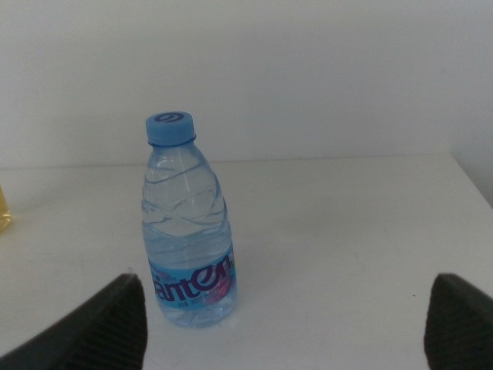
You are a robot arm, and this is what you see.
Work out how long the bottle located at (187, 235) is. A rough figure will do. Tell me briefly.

The real-world length of the bottle located at (187, 235) comes to approximately 7 inches.

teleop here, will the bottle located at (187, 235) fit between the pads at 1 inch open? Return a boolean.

False

